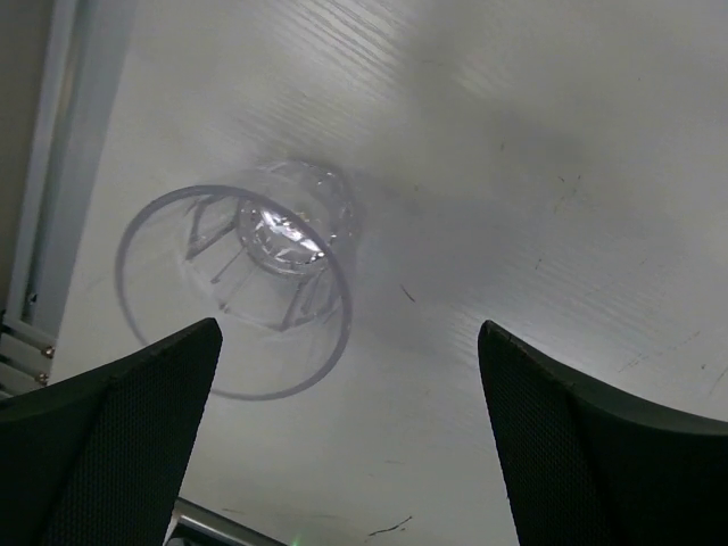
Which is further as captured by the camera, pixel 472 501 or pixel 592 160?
pixel 472 501

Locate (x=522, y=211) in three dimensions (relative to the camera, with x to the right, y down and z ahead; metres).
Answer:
(0.077, -0.032, 0.215)

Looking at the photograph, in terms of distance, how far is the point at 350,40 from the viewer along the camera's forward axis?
0.634 ft

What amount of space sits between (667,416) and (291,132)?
0.188 m

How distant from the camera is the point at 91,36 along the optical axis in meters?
0.214

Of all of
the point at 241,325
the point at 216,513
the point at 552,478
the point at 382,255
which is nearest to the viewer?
the point at 552,478

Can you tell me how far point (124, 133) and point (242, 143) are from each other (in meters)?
0.062

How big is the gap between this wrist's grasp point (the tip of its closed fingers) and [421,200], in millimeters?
95

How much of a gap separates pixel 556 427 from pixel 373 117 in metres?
0.161

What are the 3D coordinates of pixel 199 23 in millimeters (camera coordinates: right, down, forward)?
(-73, -113, 197)

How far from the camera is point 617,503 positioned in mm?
66

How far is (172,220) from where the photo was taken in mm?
241

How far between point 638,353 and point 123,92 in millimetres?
297

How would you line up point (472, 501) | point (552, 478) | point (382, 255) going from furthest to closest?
point (472, 501) > point (382, 255) > point (552, 478)

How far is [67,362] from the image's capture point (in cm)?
29.8

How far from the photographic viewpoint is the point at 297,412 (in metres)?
0.289

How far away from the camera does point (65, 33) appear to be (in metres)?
0.217

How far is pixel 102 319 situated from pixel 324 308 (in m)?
0.144

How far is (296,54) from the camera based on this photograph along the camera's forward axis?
7.79 inches

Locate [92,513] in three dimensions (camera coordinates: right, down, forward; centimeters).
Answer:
(-4.9, 4.3, 8.1)

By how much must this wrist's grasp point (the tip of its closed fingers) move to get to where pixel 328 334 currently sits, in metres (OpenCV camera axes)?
(-0.015, 0.017, 0.110)

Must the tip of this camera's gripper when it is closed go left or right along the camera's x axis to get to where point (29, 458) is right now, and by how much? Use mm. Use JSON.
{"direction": "left", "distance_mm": 43}

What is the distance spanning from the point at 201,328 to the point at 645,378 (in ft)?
0.780

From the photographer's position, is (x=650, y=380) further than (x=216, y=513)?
No

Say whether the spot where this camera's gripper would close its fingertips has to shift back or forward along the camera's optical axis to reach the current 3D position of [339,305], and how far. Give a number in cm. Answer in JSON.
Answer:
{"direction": "forward", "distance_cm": 10.1}

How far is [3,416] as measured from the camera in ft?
0.225

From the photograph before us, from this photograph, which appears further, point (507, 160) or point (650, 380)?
point (650, 380)
